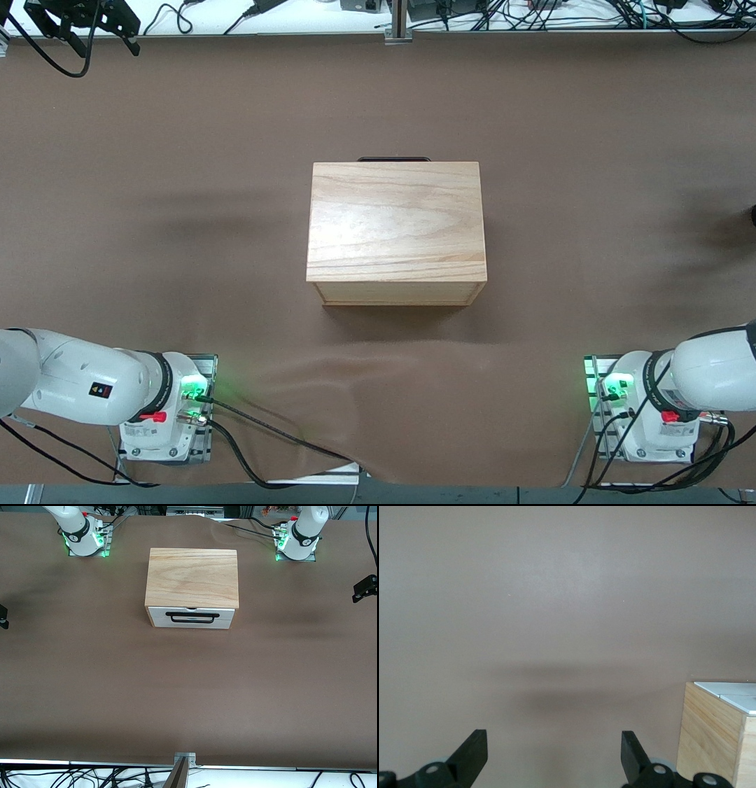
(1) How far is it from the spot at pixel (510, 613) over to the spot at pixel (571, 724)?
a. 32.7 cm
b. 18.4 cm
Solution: a. 32.7 cm
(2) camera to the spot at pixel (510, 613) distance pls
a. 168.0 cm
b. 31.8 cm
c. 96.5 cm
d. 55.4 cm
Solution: d. 55.4 cm
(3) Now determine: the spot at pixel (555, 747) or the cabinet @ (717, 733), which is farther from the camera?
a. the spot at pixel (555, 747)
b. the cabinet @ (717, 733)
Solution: a. the spot at pixel (555, 747)
